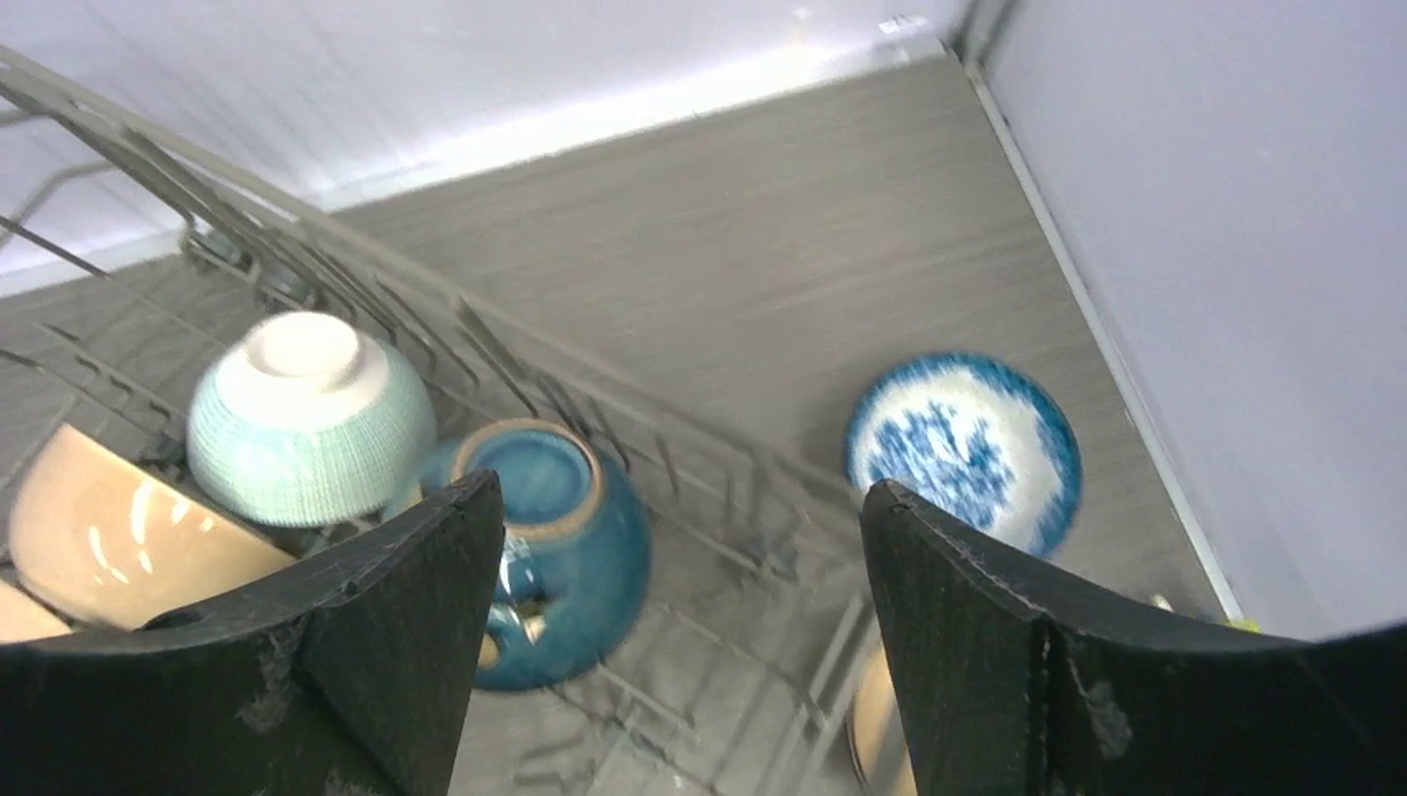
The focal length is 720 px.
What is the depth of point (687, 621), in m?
0.387
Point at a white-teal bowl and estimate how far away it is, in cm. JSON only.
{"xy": [309, 430], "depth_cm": 31.0}
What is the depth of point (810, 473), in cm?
41.1
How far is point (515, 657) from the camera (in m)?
0.272
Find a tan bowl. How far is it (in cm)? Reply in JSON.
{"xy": [125, 551], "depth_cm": 29.3}
